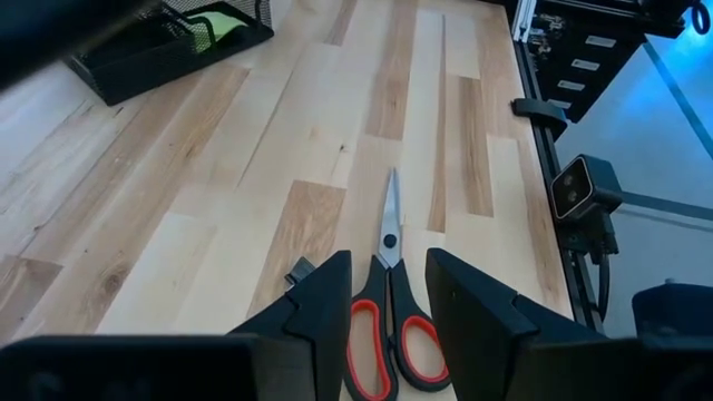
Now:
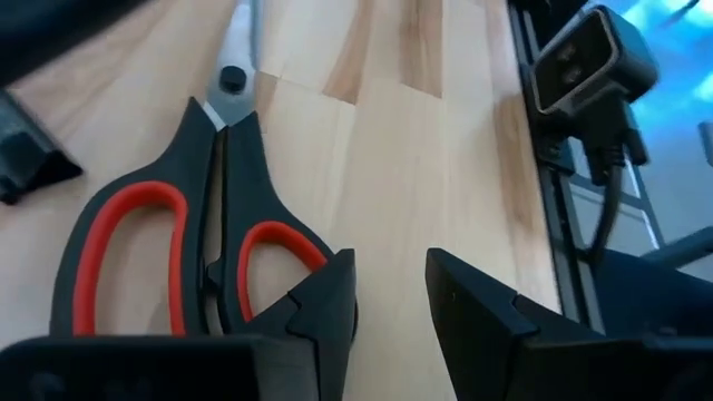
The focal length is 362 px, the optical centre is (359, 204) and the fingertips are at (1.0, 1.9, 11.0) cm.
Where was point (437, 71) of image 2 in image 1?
[485, 202]
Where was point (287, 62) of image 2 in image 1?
[406, 213]
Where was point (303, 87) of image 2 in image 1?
[416, 228]
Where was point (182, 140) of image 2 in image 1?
[371, 279]
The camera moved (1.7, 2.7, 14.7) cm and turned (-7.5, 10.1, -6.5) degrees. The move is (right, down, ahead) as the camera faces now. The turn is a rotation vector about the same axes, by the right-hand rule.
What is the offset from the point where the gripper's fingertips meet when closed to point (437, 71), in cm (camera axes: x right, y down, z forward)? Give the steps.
Match in image 1: (485, 202)
Lens distortion: small
Corrected for the turn = (485, 202) rotated by (7.5, -10.1, 6.5) degrees = (420, 166)
Parallax in y = 166 - 71 = 95 px
Pixels from centre = 166 - 204 = -38 px
Depth = (focal length * move down - pixels from centre * move ahead) / parallax = (362 * 2.7 - (-38) * 14.7) / 95 = (977.4 - (-558.6)) / 95 = 1536 / 95 = 16.2 cm
Right of the camera = (x - centre x) * depth / focal length = (437 - 359) * 16.2 / 362 = 3.5 cm
Down from the camera = (y - centre y) * depth / focal length = (71 - 204) * 16.2 / 362 = -6.0 cm
From the fingertips = (right, down, depth) - fingertips = (3.5, -6.0, 16.2) - (1.0, 1.9, 11.0) = (2.5, -7.9, 5.2) cm
Would closing now pinch that exact spot? no
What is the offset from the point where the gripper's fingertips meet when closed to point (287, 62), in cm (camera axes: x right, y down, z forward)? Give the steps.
Match in image 1: (406, 213)
Lens distortion: small
Corrected for the turn = (406, 213) rotated by (7.5, -10.1, 6.5) degrees = (343, 167)
Parallax in y = 167 - 62 = 105 px
Pixels from centre = 167 - 204 = -37 px
Depth = (focal length * move down - pixels from centre * move ahead) / parallax = (362 * 2.7 - (-37) * 14.7) / 105 = (977.4 - (-543.9)) / 105 = 1521.3 / 105 = 14.5 cm
Right of the camera = (x - centre x) * depth / focal length = (287 - 359) * 14.5 / 362 = -2.9 cm
Down from the camera = (y - centre y) * depth / focal length = (62 - 204) * 14.5 / 362 = -5.7 cm
From the fingertips = (right, down, depth) - fingertips = (-2.9, -5.7, 14.5) - (1.0, 1.9, 11.0) = (-3.9, -7.6, 3.5) cm
Would closing now pinch that exact spot? no
